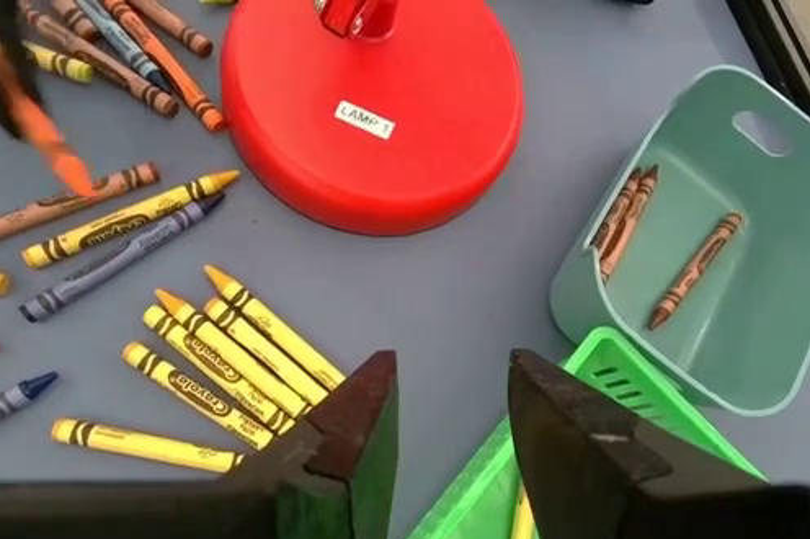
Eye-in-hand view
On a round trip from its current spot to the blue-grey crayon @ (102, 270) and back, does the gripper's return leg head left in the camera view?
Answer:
no
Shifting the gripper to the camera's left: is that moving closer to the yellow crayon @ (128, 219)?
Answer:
yes
